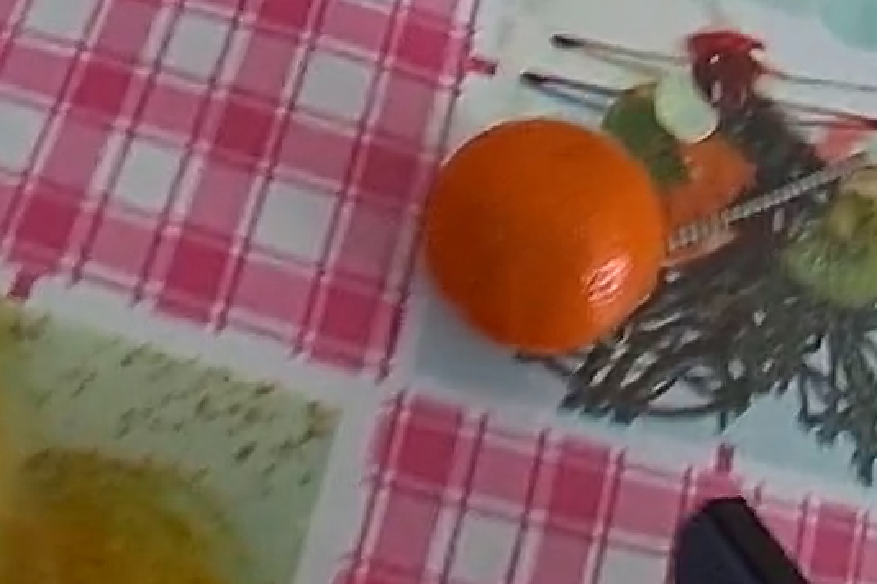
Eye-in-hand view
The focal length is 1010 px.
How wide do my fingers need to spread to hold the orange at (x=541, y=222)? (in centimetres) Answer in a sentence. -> Width-wise, the orange at (x=541, y=222) comes in at 3.5 cm.
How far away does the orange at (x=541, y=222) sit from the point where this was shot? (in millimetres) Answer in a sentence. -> The orange at (x=541, y=222) has a depth from the camera of 141 mm.
